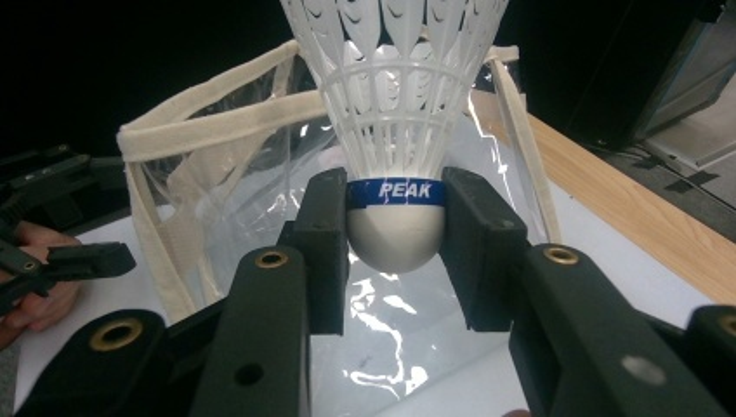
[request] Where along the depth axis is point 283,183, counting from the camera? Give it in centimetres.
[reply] 37 centimetres.
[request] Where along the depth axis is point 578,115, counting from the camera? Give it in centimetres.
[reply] 132 centimetres.
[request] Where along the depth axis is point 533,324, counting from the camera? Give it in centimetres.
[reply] 7 centimetres.
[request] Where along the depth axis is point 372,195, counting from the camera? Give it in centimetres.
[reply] 10 centimetres.
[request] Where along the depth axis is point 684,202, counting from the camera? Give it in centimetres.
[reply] 130 centimetres.
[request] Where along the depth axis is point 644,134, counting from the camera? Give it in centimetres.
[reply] 144 centimetres.
